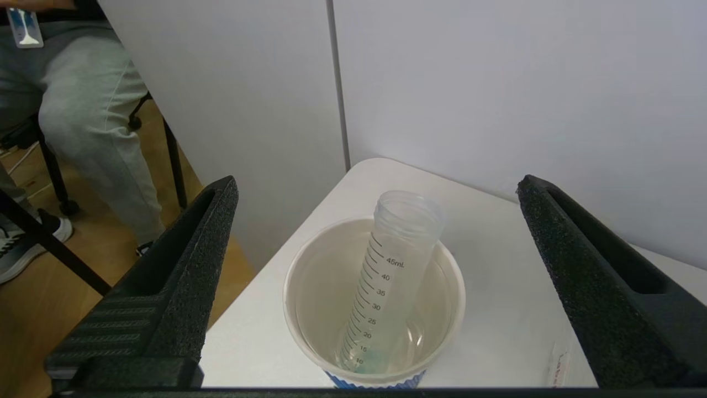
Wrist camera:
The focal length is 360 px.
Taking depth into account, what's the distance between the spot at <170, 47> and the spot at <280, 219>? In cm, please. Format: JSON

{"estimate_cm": 32.0}

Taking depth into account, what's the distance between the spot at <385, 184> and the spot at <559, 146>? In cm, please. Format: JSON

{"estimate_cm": 14.5}

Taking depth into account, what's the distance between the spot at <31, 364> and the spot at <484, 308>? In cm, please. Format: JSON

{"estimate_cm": 131.2}

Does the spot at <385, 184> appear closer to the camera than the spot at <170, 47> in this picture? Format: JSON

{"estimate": true}

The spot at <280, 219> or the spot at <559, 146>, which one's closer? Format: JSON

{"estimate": "spot at <559, 146>"}

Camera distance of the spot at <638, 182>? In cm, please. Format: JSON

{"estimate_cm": 23.9}

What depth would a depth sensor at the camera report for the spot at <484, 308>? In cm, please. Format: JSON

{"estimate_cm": 25.5}

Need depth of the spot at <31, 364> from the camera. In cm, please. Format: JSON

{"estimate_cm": 100.5}

